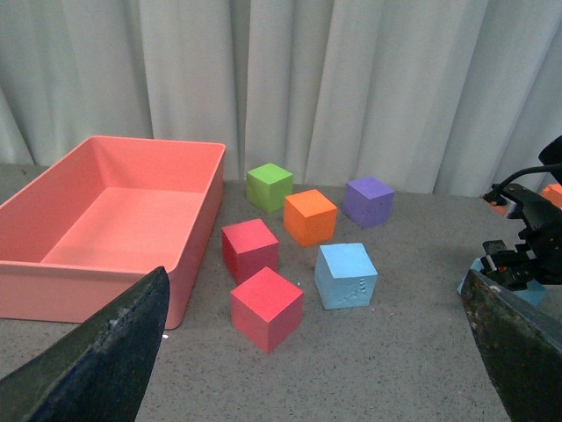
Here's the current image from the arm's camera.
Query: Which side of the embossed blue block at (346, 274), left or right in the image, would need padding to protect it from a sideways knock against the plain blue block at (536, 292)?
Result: right
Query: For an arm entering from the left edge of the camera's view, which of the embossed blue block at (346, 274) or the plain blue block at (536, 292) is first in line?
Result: the embossed blue block
